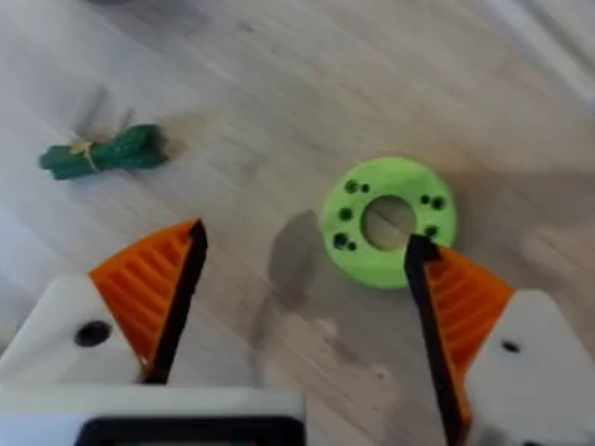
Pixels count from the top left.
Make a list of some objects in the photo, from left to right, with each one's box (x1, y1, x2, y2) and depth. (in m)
dark green bundle: [38, 124, 167, 180]; 0.338 m
green plastic ring: [321, 157, 456, 289]; 0.297 m

